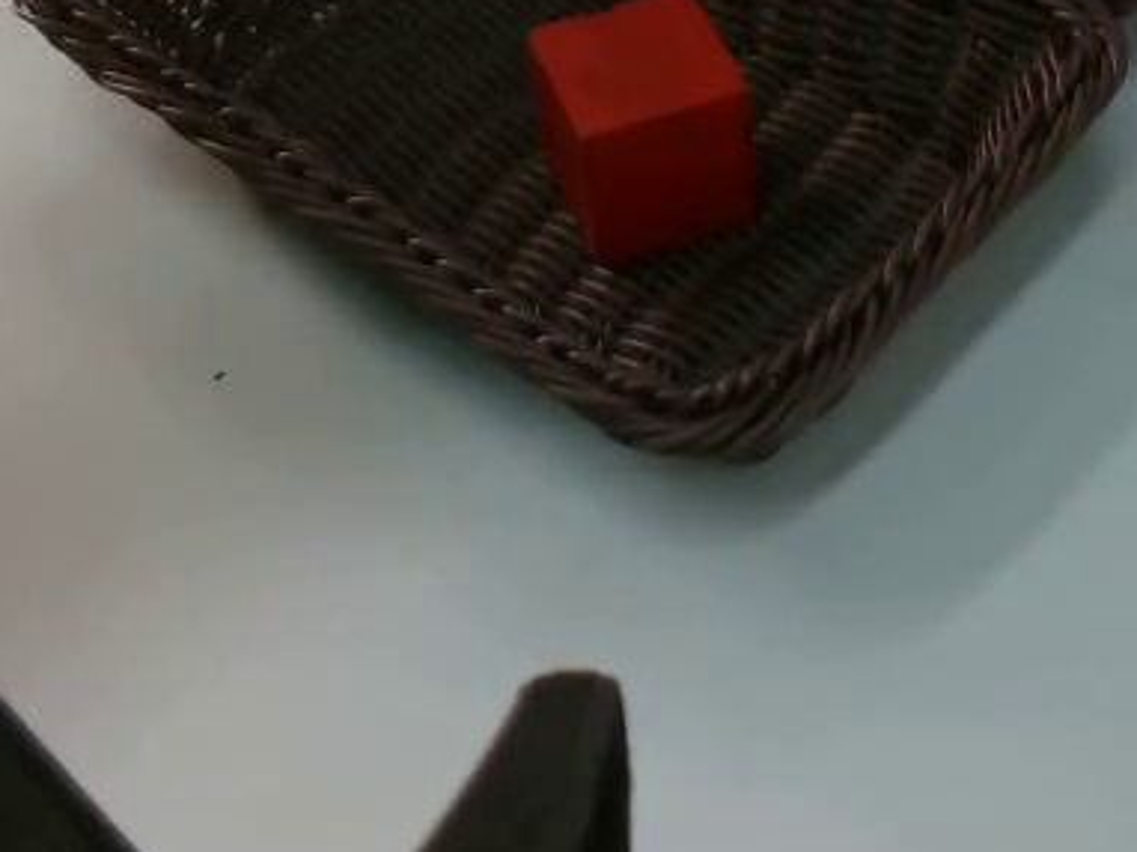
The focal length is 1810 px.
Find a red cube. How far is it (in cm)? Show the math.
Location: (638, 78)
Endpoints: (612, 10), (684, 240)
Apparent span = sqrt((684 - 612)^2 + (240 - 10)^2) = 241 px
Physical span ≈ 6.7 cm
Distance = focal length * physical span / apparent span = 1810 * 6.7 / 241 = 50.3 cm
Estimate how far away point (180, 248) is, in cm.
53.6
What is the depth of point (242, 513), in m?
0.47
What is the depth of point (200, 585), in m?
0.46
